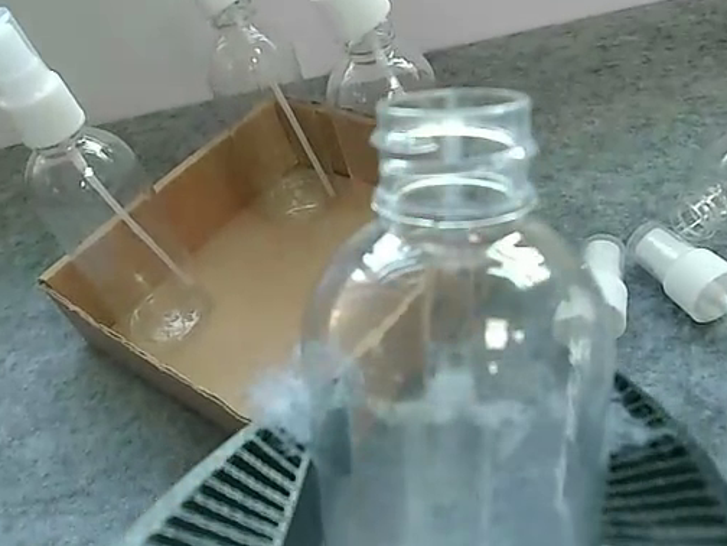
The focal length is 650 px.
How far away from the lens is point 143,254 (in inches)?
10.93

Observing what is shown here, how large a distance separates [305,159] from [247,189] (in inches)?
1.36

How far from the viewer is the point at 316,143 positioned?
12.82 inches

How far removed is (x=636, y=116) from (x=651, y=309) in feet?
0.436

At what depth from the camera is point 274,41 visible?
28.1 cm

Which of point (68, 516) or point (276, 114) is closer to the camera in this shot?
point (68, 516)

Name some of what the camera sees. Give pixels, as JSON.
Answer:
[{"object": "clear bottle", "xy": [449, 350]}]

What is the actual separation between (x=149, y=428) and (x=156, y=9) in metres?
0.273

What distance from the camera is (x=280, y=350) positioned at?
272 mm

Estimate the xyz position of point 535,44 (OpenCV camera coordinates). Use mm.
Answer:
(108, -143, 412)

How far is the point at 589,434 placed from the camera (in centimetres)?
9.9

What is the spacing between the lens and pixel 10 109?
0.215m

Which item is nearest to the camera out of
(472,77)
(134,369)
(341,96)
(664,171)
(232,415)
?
(232,415)

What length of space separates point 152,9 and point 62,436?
270mm

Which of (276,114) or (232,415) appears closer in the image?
(232,415)

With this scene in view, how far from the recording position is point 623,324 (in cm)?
23.0

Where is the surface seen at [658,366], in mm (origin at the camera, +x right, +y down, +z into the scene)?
(103, 32, 226)

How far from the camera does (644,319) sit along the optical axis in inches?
9.50
